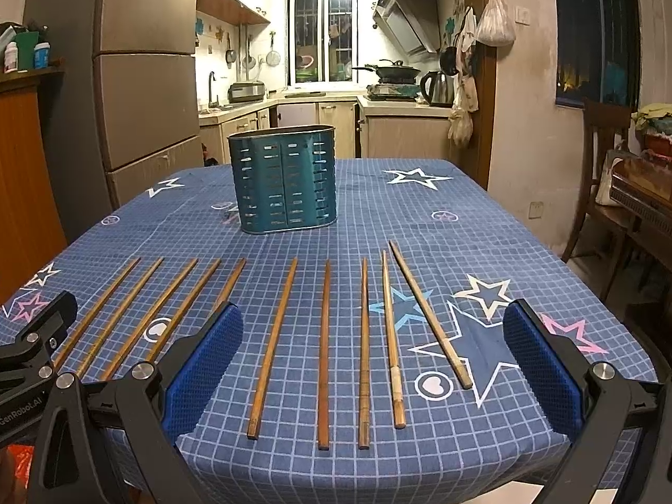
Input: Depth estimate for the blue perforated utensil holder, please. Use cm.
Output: 42.9 cm
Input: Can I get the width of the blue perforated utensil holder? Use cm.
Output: 14.6 cm
